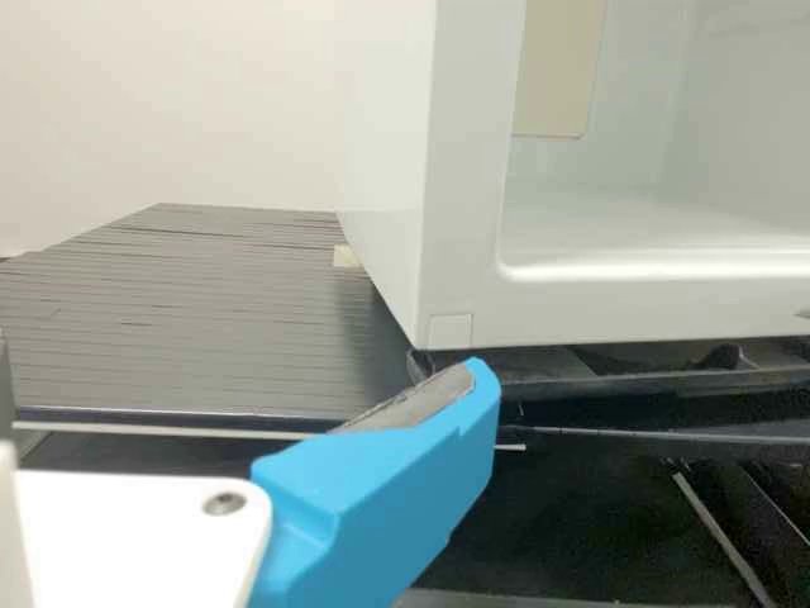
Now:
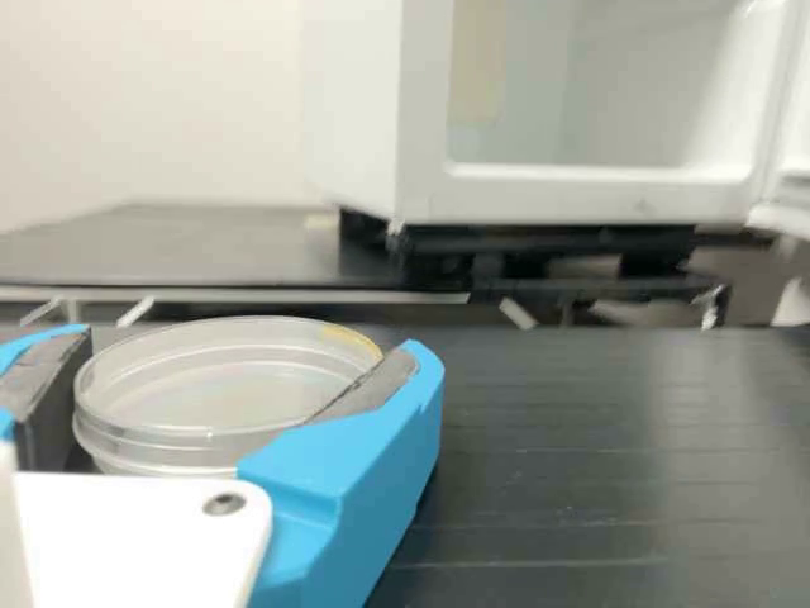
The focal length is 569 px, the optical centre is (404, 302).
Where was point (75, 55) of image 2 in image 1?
[93, 133]
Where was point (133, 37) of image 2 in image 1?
[155, 116]
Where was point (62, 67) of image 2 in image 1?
[80, 145]
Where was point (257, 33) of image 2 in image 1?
[288, 115]
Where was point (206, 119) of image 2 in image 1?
[229, 204]
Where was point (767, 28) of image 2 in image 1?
out of view
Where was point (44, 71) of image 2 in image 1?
[61, 149]
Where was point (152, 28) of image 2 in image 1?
[176, 107]
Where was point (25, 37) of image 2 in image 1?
[42, 112]
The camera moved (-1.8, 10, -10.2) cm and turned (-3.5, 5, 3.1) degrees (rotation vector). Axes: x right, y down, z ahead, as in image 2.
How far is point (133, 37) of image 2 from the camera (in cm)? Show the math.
Match in image 1: (155, 116)
Lens distortion: small
Without the rotation = (155, 116) rotated by (3.5, -5, -3.1) degrees = (75, 83)
Disparity in x = 75 - 133 = -58 px
Pixels from centre = 75 - 404 = -329 px
Depth = (focal length * move right - pixels from centre * move ahead) / disparity = (569 * (-1.8) - (-329) * (-10.2)) / (-58) = (-1024.2 - 3355.8) / (-58) = -4380 / (-58) = 75.5 cm
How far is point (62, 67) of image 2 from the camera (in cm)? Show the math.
Match in image 1: (80, 145)
Lens distortion: small
Without the rotation = (80, 145) rotated by (3.5, -5, -3.1) degrees = (-6, 117)
Disparity in x = -6 - 62 = -68 px
Pixels from centre = -6 - 404 = -410 px
Depth = (focal length * move right - pixels from centre * move ahead) / disparity = (569 * (-1.8) - (-410) * (-10.2)) / (-68) = (-1024.2 - 4182) / (-68) = -5206.2 / (-68) = 76.6 cm
